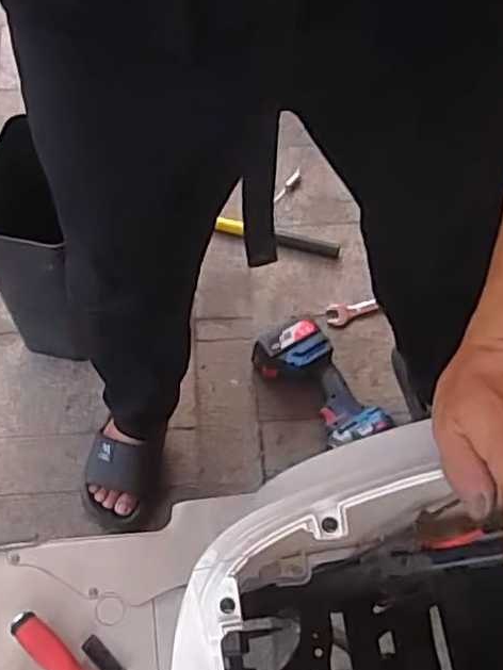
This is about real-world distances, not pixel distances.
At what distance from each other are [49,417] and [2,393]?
0.09 m

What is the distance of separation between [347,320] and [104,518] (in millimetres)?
543

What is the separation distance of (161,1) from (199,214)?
0.23m

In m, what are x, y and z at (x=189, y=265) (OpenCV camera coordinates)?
(-0.075, -0.076, 0.806)

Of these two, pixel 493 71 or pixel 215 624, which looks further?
pixel 493 71

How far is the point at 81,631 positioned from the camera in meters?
0.62

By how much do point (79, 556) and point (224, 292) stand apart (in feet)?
2.14

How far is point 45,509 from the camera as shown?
39.57 inches

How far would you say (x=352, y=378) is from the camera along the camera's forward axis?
3.923ft

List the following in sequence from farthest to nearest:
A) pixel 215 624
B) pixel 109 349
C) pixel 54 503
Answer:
pixel 54 503 > pixel 109 349 > pixel 215 624

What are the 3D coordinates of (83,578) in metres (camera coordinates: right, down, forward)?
(-0.170, 0.248, 0.652)

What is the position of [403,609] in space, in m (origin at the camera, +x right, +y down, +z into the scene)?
(0.170, 0.311, 0.761)

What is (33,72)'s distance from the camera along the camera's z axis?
0.61 metres

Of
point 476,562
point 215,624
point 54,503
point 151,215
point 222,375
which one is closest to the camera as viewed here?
point 215,624

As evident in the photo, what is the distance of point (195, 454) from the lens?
3.553 feet

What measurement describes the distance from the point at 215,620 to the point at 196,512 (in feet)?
0.91

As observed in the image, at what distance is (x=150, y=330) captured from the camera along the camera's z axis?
2.836 feet

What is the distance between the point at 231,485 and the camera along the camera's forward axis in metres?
1.06

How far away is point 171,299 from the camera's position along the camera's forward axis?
2.752 ft

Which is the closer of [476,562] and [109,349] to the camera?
[476,562]

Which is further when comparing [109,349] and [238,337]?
[238,337]

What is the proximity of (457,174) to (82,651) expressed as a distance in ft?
1.80

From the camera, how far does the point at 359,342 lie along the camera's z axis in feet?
3.98
